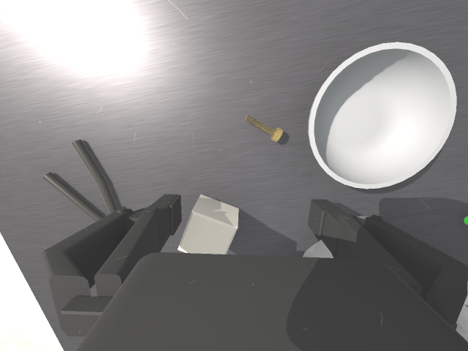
Operator: the depth at the bowl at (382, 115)?
Robot: Maybe 0.138 m.
Operator: The bolt: how far in front of the fingers, along the direction the hand points?
Robot: 0.019 m in the pointing direction.
Operator: Determine whether the bowl is positioned to the right of the gripper in the frame. True or false?
Robot: true
